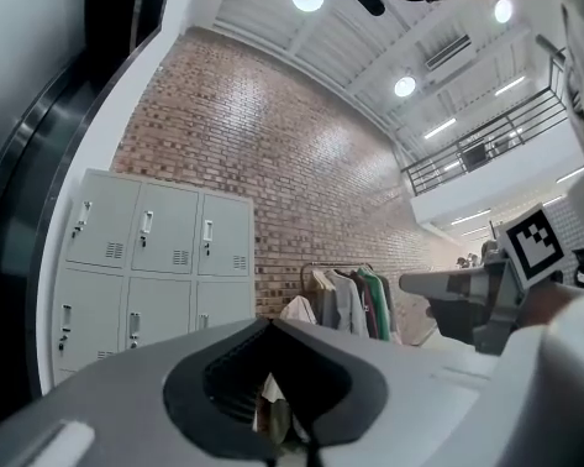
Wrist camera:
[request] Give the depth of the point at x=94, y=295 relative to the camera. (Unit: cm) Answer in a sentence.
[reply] From the lens, the point at x=94, y=295 is about 46.6 centimetres away.
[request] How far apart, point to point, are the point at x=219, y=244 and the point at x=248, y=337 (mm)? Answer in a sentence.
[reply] The distance of the point at x=219, y=244 from the point at x=248, y=337 is about 879 millimetres.
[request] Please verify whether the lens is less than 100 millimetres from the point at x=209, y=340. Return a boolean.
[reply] True
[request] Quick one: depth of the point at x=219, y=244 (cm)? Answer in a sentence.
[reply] The point at x=219, y=244 appears at a camera distance of 89.0 centimetres.
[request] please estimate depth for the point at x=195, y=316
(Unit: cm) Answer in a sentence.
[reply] Relative to the camera, the point at x=195, y=316 sits at a depth of 71.5 centimetres.
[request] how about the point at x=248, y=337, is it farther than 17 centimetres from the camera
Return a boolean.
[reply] False
